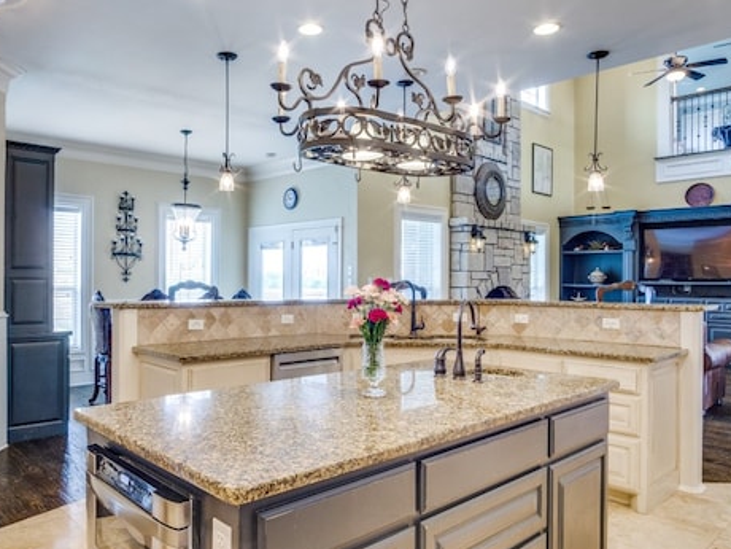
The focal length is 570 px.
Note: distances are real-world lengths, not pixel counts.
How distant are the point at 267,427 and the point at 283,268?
249 inches

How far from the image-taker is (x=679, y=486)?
3.74m

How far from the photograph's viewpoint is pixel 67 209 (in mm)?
6761

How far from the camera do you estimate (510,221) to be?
8.66m

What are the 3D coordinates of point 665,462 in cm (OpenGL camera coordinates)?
(181, -114, -359)

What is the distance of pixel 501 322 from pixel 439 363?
1.99 m

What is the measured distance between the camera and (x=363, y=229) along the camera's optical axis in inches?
271

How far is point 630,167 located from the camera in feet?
33.1

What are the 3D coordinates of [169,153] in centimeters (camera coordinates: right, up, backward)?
(-261, 160, -749)

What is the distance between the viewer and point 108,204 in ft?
23.4

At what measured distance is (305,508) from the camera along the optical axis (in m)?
1.34

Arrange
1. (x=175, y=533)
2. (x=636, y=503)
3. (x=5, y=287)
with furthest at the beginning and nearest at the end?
(x=5, y=287)
(x=636, y=503)
(x=175, y=533)

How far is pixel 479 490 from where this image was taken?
1848mm

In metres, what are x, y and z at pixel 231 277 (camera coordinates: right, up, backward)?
(-2.00, -0.05, -8.40)

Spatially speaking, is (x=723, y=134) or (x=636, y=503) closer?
(x=636, y=503)

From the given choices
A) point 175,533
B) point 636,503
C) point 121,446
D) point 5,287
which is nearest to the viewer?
point 175,533

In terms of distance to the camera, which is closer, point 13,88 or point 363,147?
point 363,147

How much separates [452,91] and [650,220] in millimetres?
8183

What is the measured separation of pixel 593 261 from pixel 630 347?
7.03 metres

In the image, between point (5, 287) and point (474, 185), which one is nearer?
point (5, 287)

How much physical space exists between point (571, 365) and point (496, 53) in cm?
220

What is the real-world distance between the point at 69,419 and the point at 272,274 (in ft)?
12.0

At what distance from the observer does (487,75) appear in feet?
14.9
